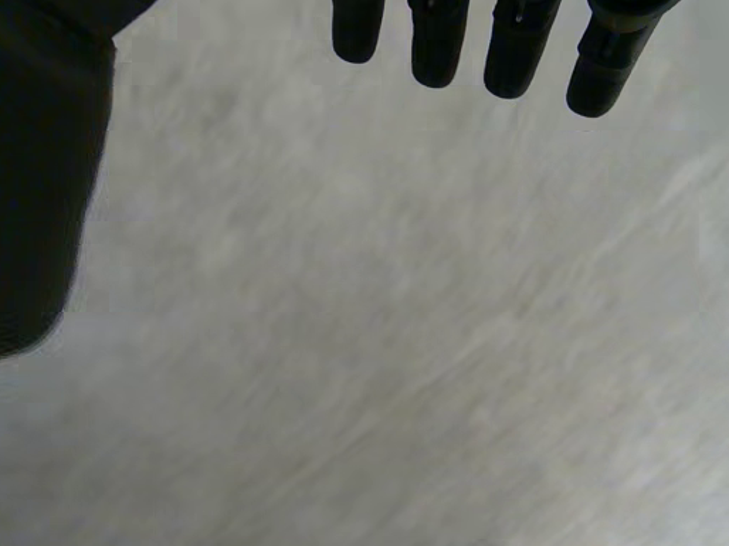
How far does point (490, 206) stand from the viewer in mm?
716

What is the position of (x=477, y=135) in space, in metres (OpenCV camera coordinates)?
(0.132, -0.162, 0.671)

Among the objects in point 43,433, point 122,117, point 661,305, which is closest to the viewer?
point 122,117

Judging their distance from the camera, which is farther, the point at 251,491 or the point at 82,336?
the point at 251,491

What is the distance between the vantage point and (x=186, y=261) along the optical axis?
2.077ft

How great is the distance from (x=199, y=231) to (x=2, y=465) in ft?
1.320

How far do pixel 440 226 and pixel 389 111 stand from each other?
0.523 feet

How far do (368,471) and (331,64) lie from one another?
0.587m

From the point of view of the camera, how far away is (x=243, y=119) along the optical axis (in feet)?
1.925

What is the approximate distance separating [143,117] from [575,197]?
53.6 centimetres

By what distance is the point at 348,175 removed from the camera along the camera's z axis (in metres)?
0.645

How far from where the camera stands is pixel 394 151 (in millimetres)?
650

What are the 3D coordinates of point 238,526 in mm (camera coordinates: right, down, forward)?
(-190, 386, 828)

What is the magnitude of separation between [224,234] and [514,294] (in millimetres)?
403

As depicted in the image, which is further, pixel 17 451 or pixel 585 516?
pixel 585 516

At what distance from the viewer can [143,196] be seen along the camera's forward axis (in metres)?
0.589

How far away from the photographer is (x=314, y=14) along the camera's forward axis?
0.565m

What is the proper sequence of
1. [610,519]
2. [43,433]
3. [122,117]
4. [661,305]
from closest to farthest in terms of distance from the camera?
[122,117]
[43,433]
[661,305]
[610,519]

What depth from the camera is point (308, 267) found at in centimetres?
68.0

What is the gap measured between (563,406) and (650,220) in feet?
1.040

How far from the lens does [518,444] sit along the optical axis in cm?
91.8

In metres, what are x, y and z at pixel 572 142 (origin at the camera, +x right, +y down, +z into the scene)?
(0.257, -0.162, 0.711)
